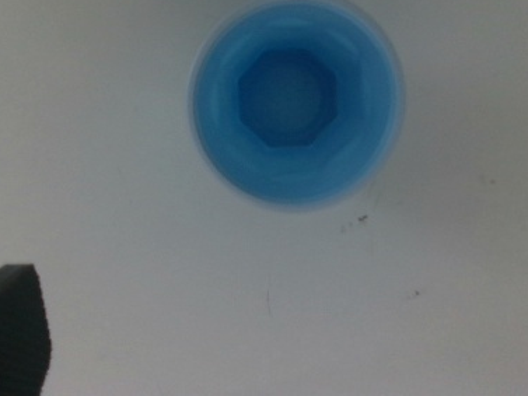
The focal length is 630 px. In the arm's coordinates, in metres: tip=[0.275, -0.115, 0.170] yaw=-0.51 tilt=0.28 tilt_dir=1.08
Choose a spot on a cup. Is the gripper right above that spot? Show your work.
Cup: pixel (296, 107)
Where the gripper would land: (281, 174)
Offset right in the picture ≈ 0.008 m
Offset up in the picture ≈ 0.029 m
Picture right, in the arm's axes = (cos(yaw), sin(yaw)) = (cos(-0.51), sin(-0.51)) = (0.873, -0.488)
Picture up, in the arm's axes = (-sin(yaw), cos(yaw)) = (0.488, 0.873)
Move = offset right × picture right + offset up × picture up = 0.008 × (0.873, -0.488) + 0.029 × (0.488, 0.873) = (0.021, 0.021) m
New position = tip + move = (0.275, -0.115) + (0.021, 0.021) = (0.296, -0.094) m
Distance to move = √(0.021² + 0.021²) = 0.030 m
Lined up (within 0.02 m)? 0.030 ≥ 0.02, so no
